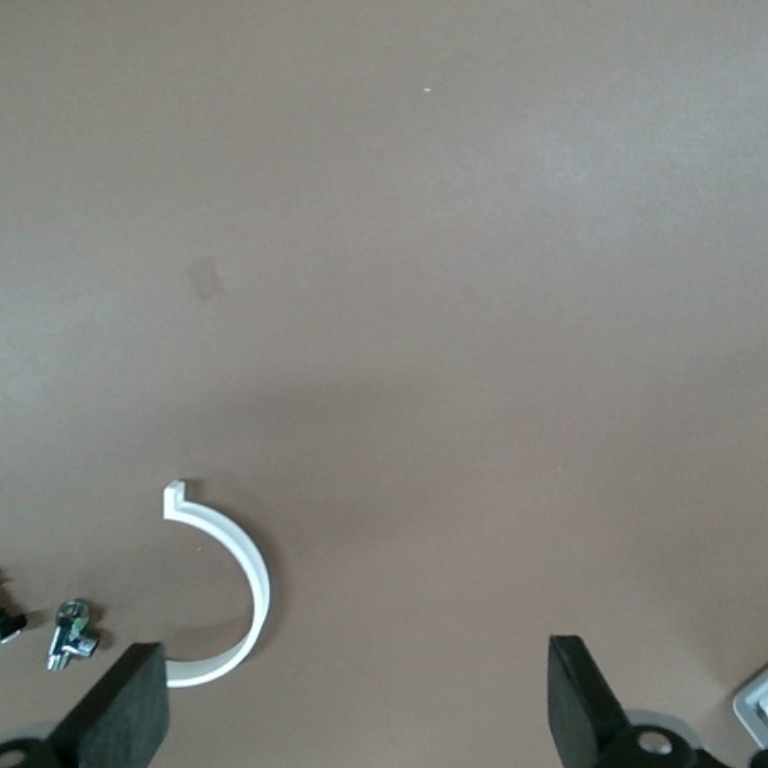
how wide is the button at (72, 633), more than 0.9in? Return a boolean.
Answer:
True
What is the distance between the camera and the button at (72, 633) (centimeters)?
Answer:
It's roughly 55cm from the lens.
